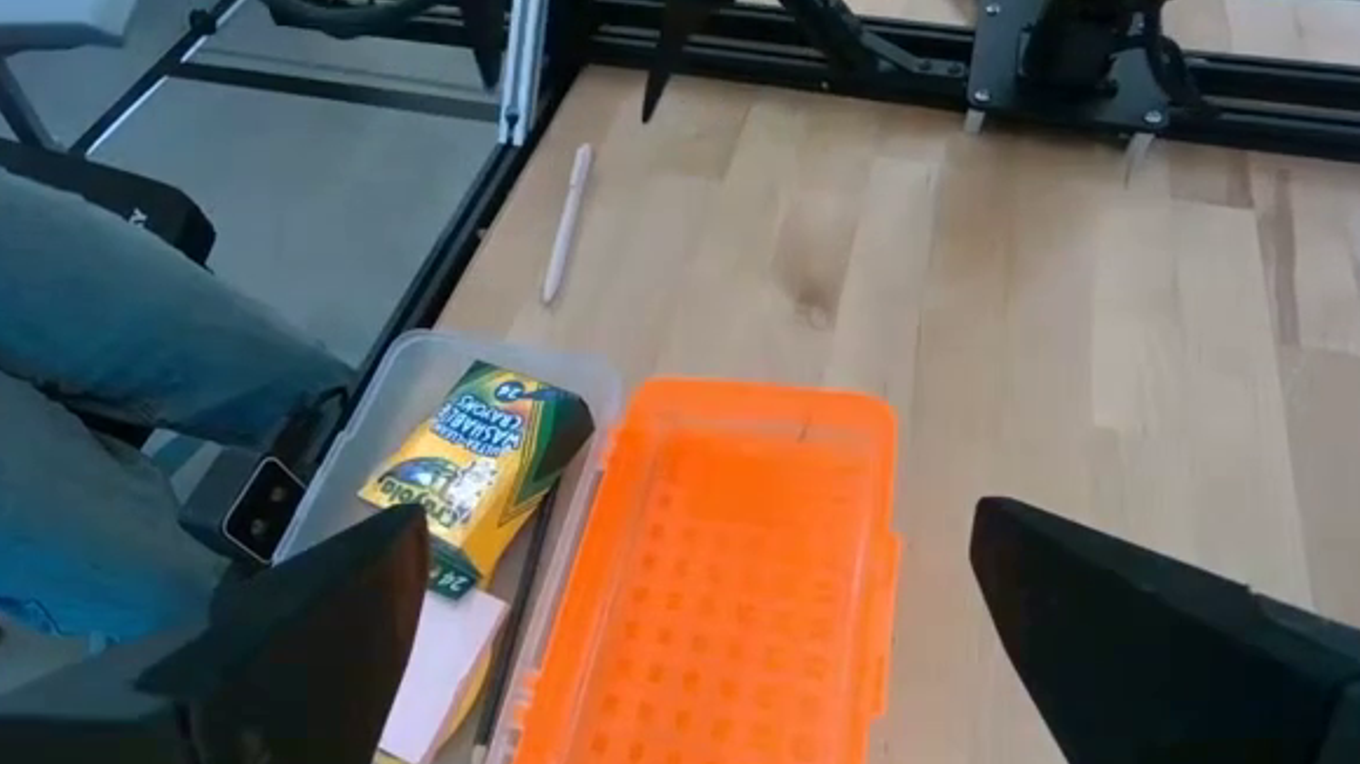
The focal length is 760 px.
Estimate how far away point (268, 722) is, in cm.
6.7
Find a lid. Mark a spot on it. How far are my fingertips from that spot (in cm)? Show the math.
Where the fingertips would meet: pixel (716, 541), depth ~ 10.9 cm
Lid: pixel (716, 598), depth ~ 36.2 cm
Ahead = object depth - fingertip depth = 36.2 - 10.9 = 25.3 cm
Right of the fingertips ~ 2.5 cm
Down from the fingertips ~ 7.1 cm
Straight-line distance = sqrt(ahead**2 + right**2 + down**2) = sqrt(25.3**2 + 2.5**2 + 7.1**2) = 26.4 cm
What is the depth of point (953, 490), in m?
0.387
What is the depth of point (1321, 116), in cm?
49.2
